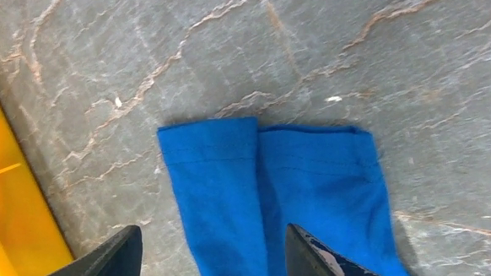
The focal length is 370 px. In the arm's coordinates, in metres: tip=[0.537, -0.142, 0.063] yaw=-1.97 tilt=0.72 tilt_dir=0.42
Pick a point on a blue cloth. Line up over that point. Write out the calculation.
Blue cloth: pixel (261, 179)
Spot straight below the gripper: (245, 202)
Gap right in the picture ≈ 0.005 m
Gap up in the picture ≈ 0.010 m
Picture right, in the arm's axes = (cos(yaw), sin(yaw)) = (cos(-1.97), sin(-1.97)) = (-0.389, -0.921)
Picture up, in the arm's axes = (-sin(yaw), cos(yaw)) = (0.921, -0.389)
Move = gap right × picture right + gap up × picture up = 0.005 × (-0.389, -0.921) + 0.010 × (0.921, -0.389) = (0.007, -0.008) m
Target = tip + move = (0.537, -0.142) + (0.007, -0.008) = (0.544, -0.150) m
Length of the move = √(0.007² + (-0.008)²) = 0.011 m
Already lined up (within 0.02 m)? 0.011 < 0.02, so yes
